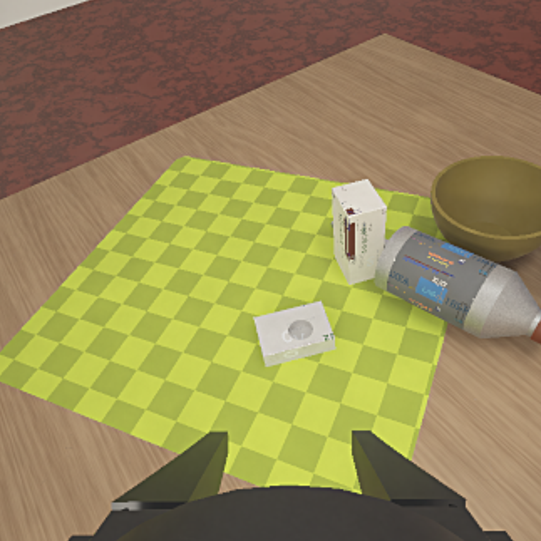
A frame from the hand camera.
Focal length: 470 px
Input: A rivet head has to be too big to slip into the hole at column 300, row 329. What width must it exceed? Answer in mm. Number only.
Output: 25
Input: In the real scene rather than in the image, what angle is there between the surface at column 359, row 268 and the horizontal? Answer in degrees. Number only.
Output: 90
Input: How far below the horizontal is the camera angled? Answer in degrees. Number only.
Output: 46
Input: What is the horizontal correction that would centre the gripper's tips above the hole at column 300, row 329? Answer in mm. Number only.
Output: 203
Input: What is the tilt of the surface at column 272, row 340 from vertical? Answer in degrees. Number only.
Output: 90
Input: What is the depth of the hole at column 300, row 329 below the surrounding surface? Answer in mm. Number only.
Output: 11
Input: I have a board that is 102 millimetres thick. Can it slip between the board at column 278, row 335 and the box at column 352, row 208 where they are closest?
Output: No
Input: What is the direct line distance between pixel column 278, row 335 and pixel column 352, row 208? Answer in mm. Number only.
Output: 142
